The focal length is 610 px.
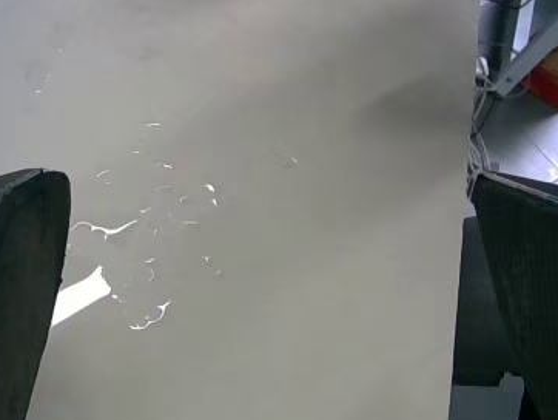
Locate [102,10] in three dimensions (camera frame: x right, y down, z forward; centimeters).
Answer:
(-6.3, -7.1, 21.1)

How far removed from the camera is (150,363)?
13.9 centimetres

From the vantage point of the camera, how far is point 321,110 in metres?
0.216

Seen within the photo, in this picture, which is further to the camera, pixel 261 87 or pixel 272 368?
pixel 261 87

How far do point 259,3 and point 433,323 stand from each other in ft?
0.470

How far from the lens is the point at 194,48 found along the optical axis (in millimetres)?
215

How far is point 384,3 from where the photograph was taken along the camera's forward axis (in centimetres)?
27.5

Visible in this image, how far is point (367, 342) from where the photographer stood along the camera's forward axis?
164 millimetres

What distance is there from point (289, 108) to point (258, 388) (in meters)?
0.102

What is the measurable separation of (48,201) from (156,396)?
0.210 feet

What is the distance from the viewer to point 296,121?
0.208 m

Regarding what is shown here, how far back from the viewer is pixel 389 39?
10.17 inches

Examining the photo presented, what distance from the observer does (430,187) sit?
8.25 inches

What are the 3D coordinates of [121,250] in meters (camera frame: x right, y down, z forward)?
(-0.041, 0.011, 0.156)

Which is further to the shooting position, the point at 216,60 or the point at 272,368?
the point at 216,60

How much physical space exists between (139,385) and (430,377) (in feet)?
0.255

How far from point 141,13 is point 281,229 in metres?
0.100

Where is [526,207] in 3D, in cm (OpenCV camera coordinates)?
(3.4, 0.0, 8.6)

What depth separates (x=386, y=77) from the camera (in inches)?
9.46

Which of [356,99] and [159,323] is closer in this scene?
[159,323]
